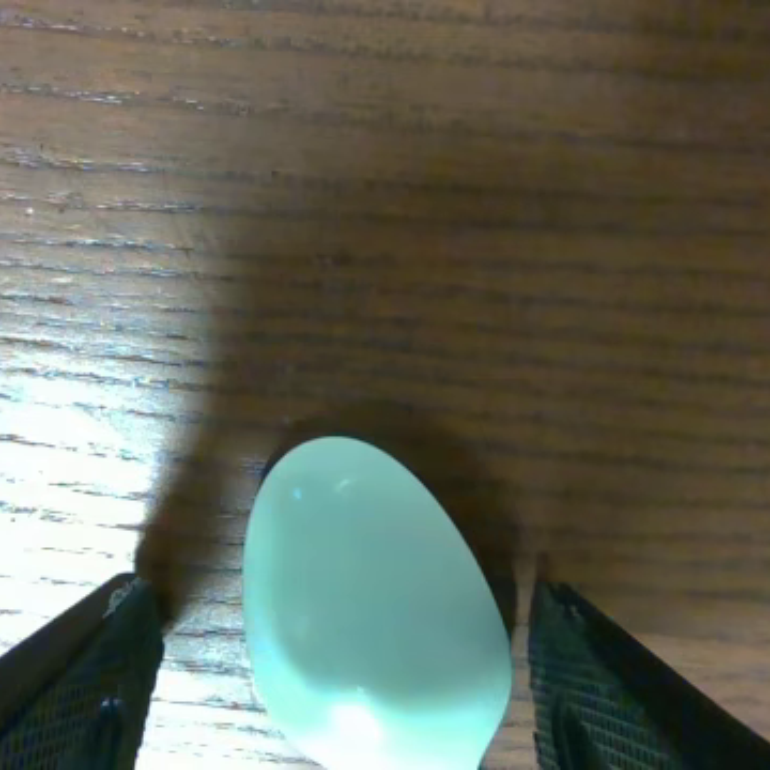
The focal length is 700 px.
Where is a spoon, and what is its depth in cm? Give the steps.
Pixel: (375, 632)
Edges: (244, 603), (495, 603)
Span in the image = 495 − 244 = 251 px
Actual span ≈ 3.1 cm
Depth = focal length × actual span ÷ span in the image = 700 × 3.1 ÷ 251 = 8.6 cm
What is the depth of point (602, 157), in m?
0.08
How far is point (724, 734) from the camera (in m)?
0.06
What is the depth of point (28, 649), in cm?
7.5
